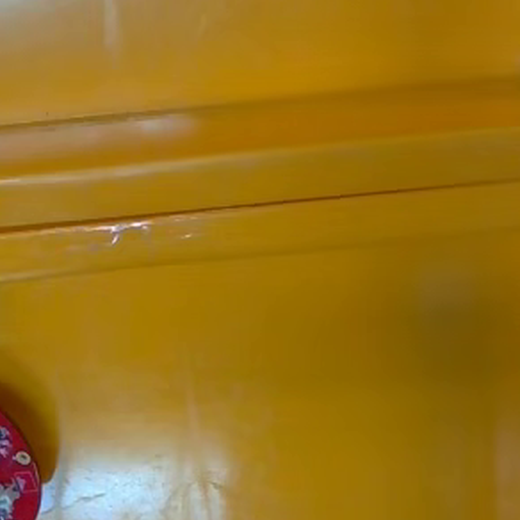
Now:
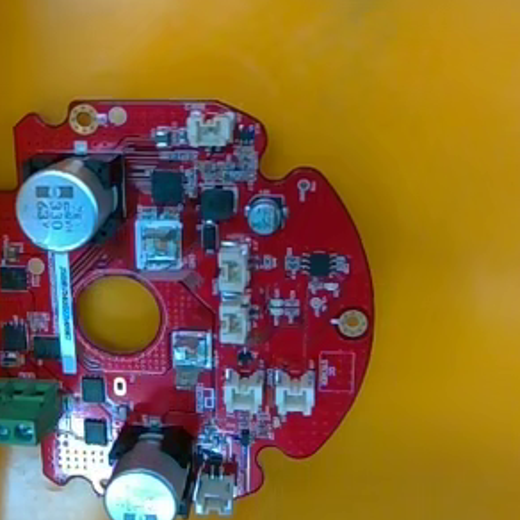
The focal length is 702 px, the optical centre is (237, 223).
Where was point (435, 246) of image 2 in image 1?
[76, 400]
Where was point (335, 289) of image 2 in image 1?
[8, 443]
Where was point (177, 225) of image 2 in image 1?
out of view
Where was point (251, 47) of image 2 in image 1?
out of view
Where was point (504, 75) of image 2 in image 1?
[75, 309]
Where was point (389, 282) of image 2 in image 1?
[58, 422]
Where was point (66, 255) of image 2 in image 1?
out of view
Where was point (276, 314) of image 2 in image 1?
out of view
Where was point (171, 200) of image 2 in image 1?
out of view
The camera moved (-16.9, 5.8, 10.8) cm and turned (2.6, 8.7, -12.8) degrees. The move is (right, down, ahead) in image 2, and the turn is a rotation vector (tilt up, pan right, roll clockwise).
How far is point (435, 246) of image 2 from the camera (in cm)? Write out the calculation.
Same point in image 1: (76, 400)
Lens distortion: small
With the camera's turn undone = (76, 400) rotated by (-2.6, -8.7, 12.8) degrees = (-85, 389)
Disparity in x = -85 - 435 = -520 px
Pixels from centre = -85 - 237 = -322 px
Depth = (focal length * move right - pixels from centre * move ahead) / disparity = (702 * (-16.9) - (-322) * 10.8) / (-520) = (-11863.8 - (-3477.6)) / (-520) = -8386.2 / (-520) = 16.1 cm
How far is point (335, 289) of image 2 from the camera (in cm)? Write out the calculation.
Same point in image 1: (8, 443)
Lens distortion: small
With the camera's turn undone = (8, 443) rotated by (-2.6, -8.7, 12.8) degrees = (-173, 421)
Disparity in x = -173 - 335 = -508 px
Pixels from centre = -173 - 237 = -410 px
Depth = (focal length * move right - pixels from centre * move ahead) / disparity = (702 * (-16.9) - (-410) * 10.8) / (-508) = (-11863.8 - (-4428)) / (-508) = -7435.8 / (-508) = 14.6 cm
